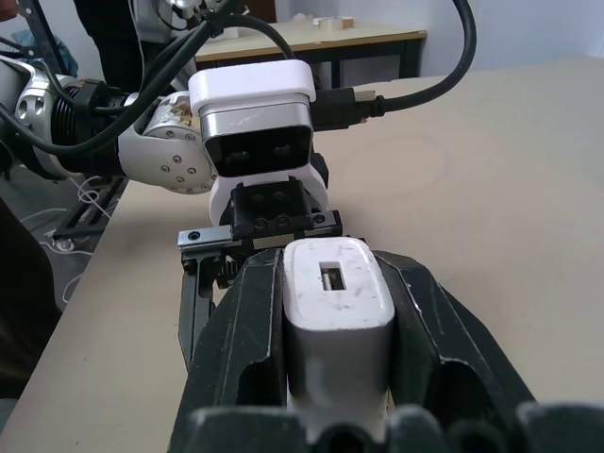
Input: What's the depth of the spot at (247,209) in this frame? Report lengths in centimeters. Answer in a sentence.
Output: The range from the camera to the spot at (247,209) is 17.4 centimeters.
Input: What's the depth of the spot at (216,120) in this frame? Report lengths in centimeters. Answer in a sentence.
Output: The range from the camera to the spot at (216,120) is 13.7 centimeters.
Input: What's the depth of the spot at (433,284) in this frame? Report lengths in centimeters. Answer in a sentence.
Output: The range from the camera to the spot at (433,284) is 7.3 centimeters.
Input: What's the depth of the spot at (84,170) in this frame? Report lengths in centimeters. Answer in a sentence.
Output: The range from the camera to the spot at (84,170) is 26.8 centimeters.
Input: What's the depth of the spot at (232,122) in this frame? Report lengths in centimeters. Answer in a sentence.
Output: The range from the camera to the spot at (232,122) is 13.6 centimeters.
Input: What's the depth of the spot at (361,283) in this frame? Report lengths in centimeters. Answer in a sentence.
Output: The range from the camera to the spot at (361,283) is 7.7 centimeters.
